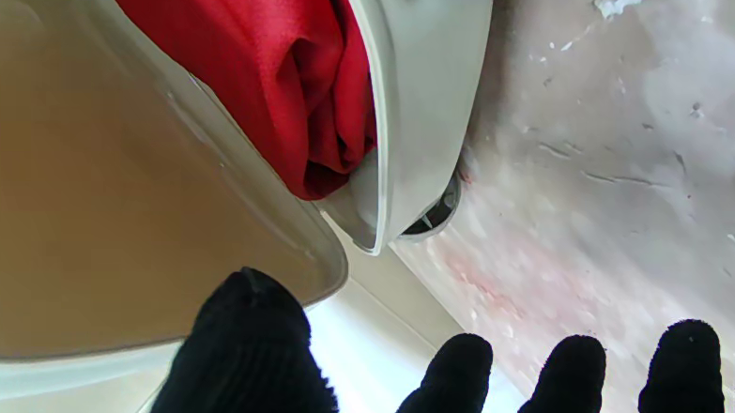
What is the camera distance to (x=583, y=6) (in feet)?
0.487

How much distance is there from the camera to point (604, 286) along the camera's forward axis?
8.45 inches

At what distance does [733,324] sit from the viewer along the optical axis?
0.527ft

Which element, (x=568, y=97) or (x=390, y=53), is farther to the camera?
(x=568, y=97)

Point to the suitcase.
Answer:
(435, 213)

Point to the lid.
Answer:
(40,193)

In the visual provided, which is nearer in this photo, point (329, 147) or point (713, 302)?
point (713, 302)

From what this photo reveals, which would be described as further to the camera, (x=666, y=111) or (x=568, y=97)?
(x=568, y=97)

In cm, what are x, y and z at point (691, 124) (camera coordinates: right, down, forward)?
(9.3, -2.4, 13.7)

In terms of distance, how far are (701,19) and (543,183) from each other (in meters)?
0.099

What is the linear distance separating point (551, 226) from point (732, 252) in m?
0.085

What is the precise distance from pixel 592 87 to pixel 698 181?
45 millimetres

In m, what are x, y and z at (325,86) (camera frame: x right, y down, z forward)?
(-0.015, -0.046, 0.210)

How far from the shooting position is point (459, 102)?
0.177 meters

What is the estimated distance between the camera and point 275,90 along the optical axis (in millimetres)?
197

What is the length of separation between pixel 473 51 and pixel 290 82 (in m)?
0.070

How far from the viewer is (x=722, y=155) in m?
0.133

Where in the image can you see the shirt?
(247, 32)

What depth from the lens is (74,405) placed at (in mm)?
424

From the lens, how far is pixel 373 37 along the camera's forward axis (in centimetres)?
12.6
